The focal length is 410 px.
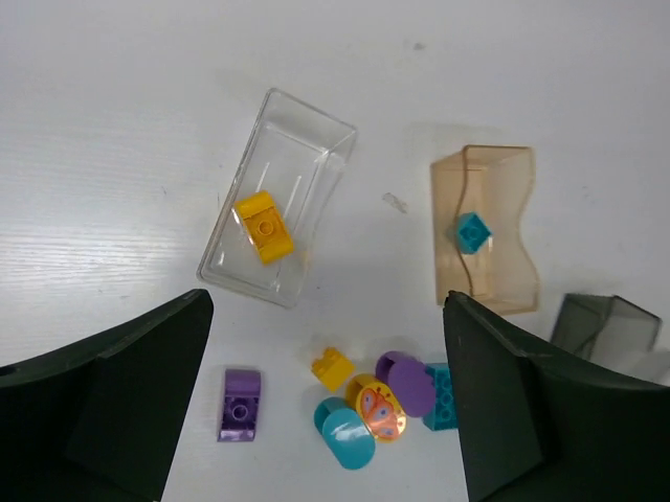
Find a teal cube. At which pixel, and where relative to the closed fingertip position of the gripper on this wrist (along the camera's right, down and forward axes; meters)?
[471, 231], offset (0.150, -0.041, 0.283)

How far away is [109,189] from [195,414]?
208 millimetres

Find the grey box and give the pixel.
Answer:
(607,325)

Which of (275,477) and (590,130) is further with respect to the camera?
(590,130)

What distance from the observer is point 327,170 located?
1.316 feet

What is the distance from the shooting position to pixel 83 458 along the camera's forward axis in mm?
80

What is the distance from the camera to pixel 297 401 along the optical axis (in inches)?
15.45

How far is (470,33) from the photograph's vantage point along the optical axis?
0.452 m

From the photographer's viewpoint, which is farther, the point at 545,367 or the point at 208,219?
the point at 208,219

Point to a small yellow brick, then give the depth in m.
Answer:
(333, 368), 0.371 m

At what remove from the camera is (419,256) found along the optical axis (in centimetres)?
43.2

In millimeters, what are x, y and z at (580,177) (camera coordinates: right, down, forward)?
(301, -95, 500)

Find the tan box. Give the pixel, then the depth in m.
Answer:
[503,209], 0.442 m

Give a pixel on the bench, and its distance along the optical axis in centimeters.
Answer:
(127,94), 34.6 centimeters

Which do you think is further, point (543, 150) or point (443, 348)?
point (543, 150)

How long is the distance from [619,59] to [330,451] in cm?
58.8

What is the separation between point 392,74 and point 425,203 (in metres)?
0.137

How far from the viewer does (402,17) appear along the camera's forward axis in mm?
426

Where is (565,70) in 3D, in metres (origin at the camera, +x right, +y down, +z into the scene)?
(0.280, -0.224, 0.494)

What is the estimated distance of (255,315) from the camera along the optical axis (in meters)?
0.380

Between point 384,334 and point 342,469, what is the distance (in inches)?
5.50

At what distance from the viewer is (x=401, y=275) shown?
426 mm

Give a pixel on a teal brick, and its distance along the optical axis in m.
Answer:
[440,382], 0.417 m
